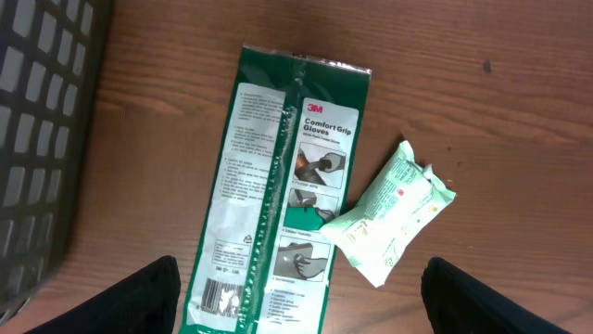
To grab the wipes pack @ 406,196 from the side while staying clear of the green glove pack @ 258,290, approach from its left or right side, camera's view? Right
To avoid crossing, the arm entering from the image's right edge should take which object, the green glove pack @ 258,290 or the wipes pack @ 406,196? The wipes pack
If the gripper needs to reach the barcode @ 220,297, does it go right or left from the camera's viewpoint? Left
